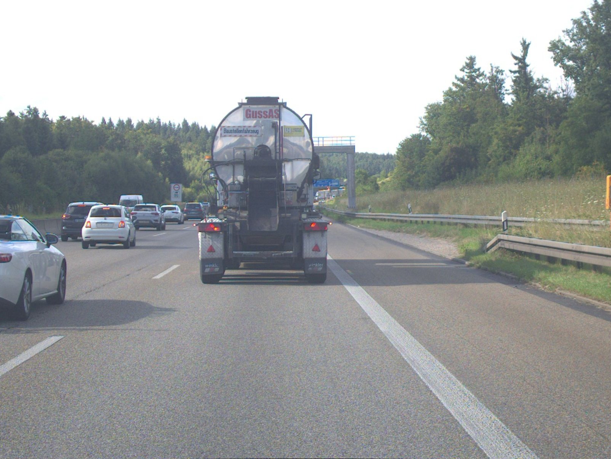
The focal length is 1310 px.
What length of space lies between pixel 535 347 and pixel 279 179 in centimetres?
1147

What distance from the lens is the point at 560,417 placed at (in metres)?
9.46

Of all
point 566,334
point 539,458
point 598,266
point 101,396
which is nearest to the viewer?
point 539,458

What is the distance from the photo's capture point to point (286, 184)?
2480 centimetres

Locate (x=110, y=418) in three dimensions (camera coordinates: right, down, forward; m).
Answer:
(-1.40, 1.34, 9.37)

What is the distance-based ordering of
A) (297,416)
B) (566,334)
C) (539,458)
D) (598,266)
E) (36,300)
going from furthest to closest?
(598,266), (36,300), (566,334), (297,416), (539,458)

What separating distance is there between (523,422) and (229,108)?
16.4 meters

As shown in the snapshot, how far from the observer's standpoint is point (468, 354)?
1329 centimetres

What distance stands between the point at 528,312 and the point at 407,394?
8297mm

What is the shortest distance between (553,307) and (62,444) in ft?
39.0

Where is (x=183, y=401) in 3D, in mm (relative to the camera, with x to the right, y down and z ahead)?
(-955, 1328, 10209)

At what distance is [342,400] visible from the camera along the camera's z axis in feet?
33.6

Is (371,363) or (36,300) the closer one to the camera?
(371,363)

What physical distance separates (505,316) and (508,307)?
52.7 inches

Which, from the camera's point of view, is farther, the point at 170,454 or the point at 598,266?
the point at 598,266

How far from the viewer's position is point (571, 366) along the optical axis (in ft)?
40.9

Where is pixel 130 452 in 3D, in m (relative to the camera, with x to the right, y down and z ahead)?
(-1.07, 1.35, 8.00)

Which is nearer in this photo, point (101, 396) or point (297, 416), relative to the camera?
point (297, 416)

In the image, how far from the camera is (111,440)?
856cm

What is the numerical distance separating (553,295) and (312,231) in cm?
764

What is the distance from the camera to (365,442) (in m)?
8.39

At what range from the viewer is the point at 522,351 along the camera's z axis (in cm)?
1362

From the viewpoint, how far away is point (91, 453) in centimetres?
805
